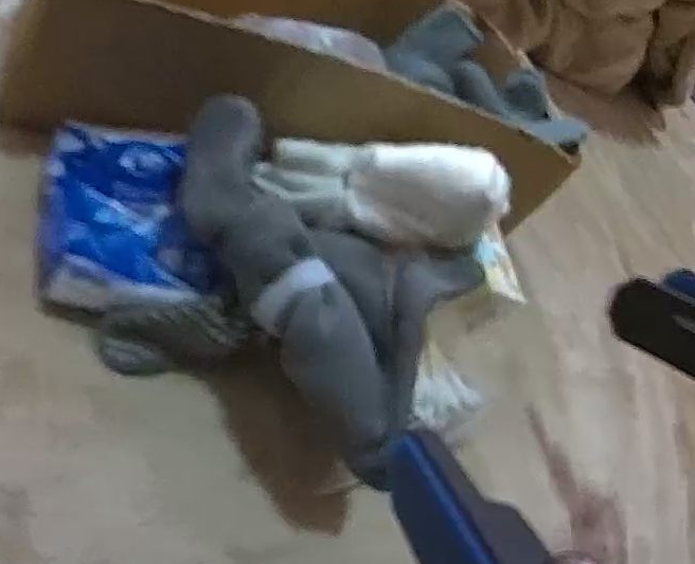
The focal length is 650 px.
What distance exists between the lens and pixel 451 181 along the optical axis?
0.666 ft

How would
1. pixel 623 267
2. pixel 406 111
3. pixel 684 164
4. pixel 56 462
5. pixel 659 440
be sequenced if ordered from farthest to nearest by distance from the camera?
pixel 684 164 > pixel 623 267 > pixel 659 440 > pixel 406 111 > pixel 56 462

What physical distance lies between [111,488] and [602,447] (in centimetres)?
24.4

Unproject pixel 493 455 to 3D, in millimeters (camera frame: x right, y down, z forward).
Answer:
(63, 70, 259)

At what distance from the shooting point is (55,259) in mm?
170

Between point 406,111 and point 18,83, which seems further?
point 406,111

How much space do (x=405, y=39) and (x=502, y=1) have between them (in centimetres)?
29.5

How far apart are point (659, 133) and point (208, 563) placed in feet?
2.770

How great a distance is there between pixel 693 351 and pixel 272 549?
0.440 feet

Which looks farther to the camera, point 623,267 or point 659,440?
point 623,267

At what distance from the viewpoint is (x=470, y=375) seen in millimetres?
275

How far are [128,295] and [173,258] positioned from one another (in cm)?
1.8

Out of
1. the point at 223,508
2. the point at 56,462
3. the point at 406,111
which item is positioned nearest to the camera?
the point at 56,462

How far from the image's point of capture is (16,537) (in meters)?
0.141

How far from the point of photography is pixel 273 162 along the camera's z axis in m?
0.217

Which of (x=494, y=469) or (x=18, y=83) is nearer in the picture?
(x=18, y=83)

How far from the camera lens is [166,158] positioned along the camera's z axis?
0.211 metres

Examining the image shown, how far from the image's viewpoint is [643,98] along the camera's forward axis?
34.94 inches

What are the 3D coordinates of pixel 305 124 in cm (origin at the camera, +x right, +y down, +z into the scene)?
(-1.4, -5.8, 23.7)

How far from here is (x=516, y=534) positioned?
9.6cm

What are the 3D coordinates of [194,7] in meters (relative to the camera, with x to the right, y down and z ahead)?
(-0.072, -0.140, 0.303)

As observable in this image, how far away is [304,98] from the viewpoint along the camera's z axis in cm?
22.6

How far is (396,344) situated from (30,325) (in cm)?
10.6
